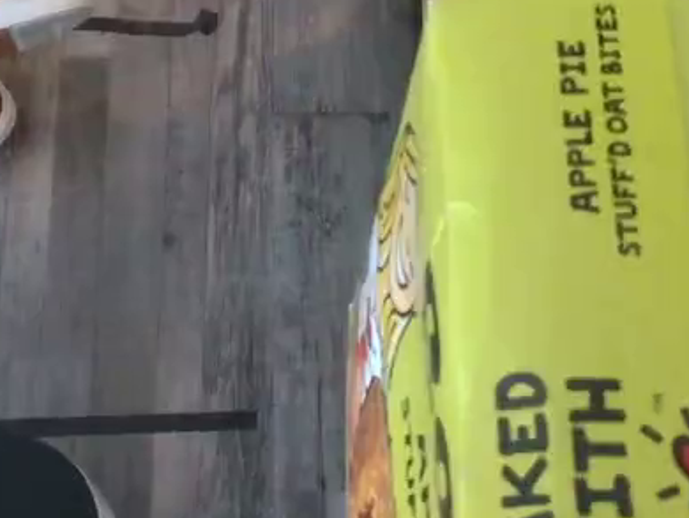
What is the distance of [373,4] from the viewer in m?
1.265

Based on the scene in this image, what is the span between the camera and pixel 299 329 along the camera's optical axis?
43.74 inches

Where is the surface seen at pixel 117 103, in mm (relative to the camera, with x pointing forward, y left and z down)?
(1196, 255, -174)

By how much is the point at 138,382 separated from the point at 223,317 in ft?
0.360

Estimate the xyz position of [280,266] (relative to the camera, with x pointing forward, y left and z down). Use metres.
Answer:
(1.135, 0.069, 0.008)

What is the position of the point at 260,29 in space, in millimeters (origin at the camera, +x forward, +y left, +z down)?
(1243, 98, -267)

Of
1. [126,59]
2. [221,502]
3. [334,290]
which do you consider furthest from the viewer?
[126,59]

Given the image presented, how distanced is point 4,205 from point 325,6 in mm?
435

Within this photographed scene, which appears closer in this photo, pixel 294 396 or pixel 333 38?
pixel 294 396

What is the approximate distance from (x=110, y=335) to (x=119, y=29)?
1.213ft

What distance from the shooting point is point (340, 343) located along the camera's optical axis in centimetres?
110.8

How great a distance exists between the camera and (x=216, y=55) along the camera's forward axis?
48.30 inches

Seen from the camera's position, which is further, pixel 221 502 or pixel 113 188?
pixel 113 188

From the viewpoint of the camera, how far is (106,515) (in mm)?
754

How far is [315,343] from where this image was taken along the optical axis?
3.630 ft

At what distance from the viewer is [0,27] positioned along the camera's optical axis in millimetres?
1031

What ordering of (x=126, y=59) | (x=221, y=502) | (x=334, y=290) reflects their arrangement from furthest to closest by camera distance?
(x=126, y=59) > (x=334, y=290) > (x=221, y=502)

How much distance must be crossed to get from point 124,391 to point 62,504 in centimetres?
36.9

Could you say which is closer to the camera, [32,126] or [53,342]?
[53,342]

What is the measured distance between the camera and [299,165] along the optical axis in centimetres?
118.1

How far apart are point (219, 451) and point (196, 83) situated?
0.422 metres

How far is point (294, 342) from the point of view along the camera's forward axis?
1105mm

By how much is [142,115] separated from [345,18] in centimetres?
26.6
